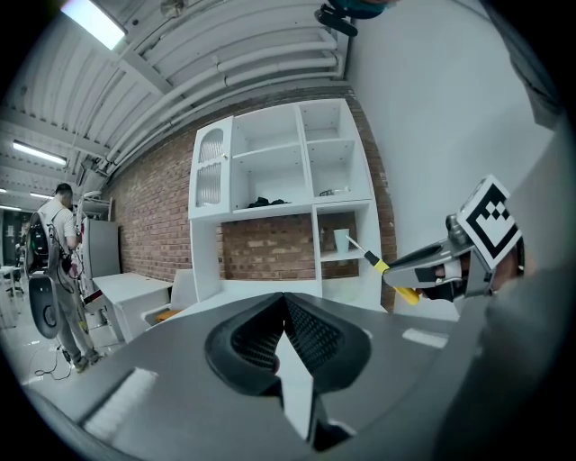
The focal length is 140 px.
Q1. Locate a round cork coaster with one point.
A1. Not in frame.

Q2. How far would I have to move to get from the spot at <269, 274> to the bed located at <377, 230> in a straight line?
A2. Bed not visible.

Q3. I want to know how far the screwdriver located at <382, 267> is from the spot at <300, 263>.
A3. 76.3 centimeters.

